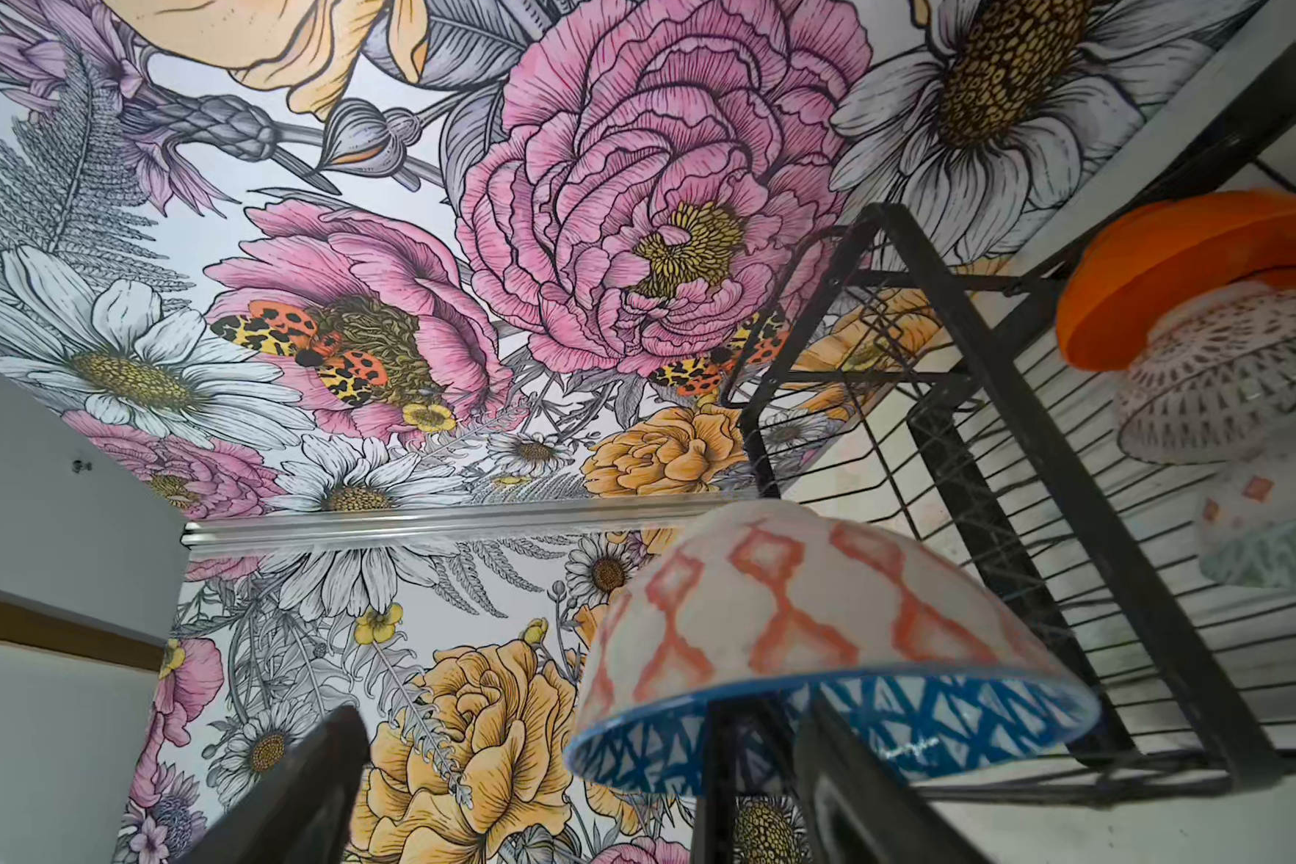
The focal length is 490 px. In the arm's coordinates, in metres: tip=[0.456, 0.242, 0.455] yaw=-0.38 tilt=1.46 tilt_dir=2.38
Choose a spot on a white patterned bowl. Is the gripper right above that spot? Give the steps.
White patterned bowl: pixel (789, 605)
Where the gripper would land: (599, 729)
Gap right in the image ≈ 0.010 m
Gap up in the image ≈ 0.026 m
Image right, in the arm's axes = (cos(yaw), sin(yaw)) = (cos(-0.38), sin(-0.38)) = (0.929, -0.371)
Image up, in the arm's axes = (-sin(yaw), cos(yaw)) = (0.371, 0.929)
Move = gap right × image right + gap up × image up = 0.010 × (0.929, -0.371) + 0.026 × (0.371, 0.929) = (0.019, 0.020) m
Target = tip + move = (0.456, 0.242) + (0.019, 0.020) = (0.475, 0.262) m
Distance to move = √(0.019² + 0.020²) = 0.028 m
Lined up (within 0.02 m)? 0.028 ≥ 0.02, so no
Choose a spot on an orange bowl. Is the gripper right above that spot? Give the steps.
Orange bowl: pixel (1156, 278)
Where the gripper would land: (599, 729)
Gap right in the image ≈ -0.138 m, ignoring height (the point only appears right of the landing spot because of the viewpoint)
Gap up in the image ≈ 0.120 m
Image right, in the arm's axes = (cos(yaw), sin(yaw)) = (cos(-0.38), sin(-0.38)) = (0.929, -0.371)
Image up, in the arm's axes = (-sin(yaw), cos(yaw)) = (0.371, 0.929)
Move = gap right × image right + gap up × image up = -0.138 × (0.929, -0.371) + 0.120 × (0.371, 0.929) = (-0.084, 0.163) m
Target = tip + move = (0.456, 0.242) + (-0.084, 0.163) = (0.372, 0.405) m
Distance to move = √((-0.084)² + 0.163²) = 0.183 m
Lined up (within 0.02 m)? 0.183 ≥ 0.02, so no
